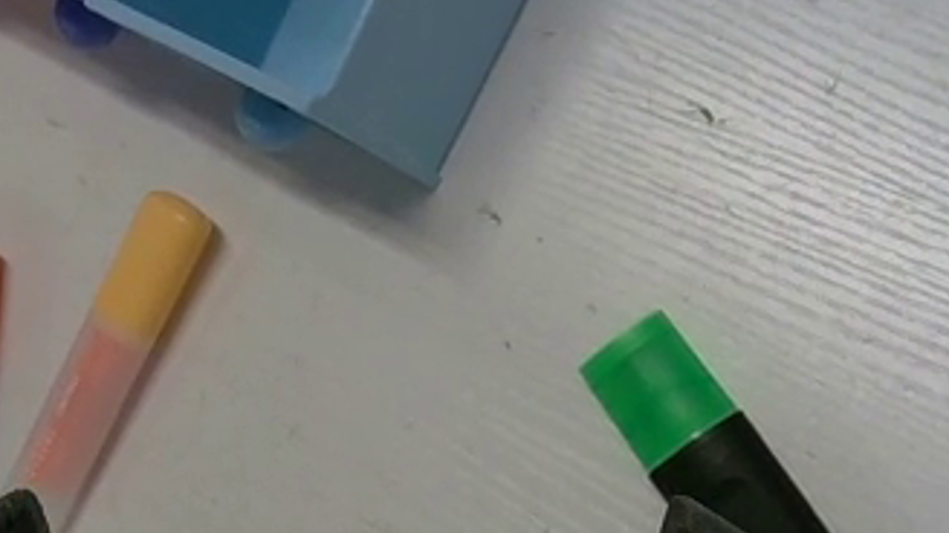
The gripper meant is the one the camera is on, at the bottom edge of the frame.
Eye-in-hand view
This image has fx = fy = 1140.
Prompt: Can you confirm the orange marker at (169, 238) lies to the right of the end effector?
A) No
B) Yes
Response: A)

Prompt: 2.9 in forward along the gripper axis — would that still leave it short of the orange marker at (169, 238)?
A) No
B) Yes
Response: B)

